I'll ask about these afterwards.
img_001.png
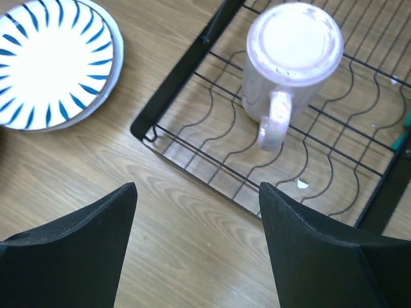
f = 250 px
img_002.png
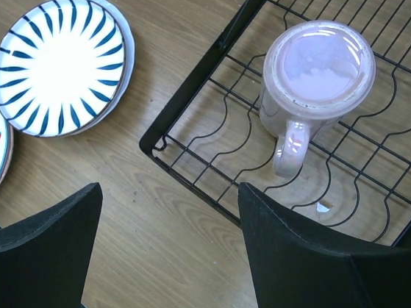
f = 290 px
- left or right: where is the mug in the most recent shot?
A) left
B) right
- B
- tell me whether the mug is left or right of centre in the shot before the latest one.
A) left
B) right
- B
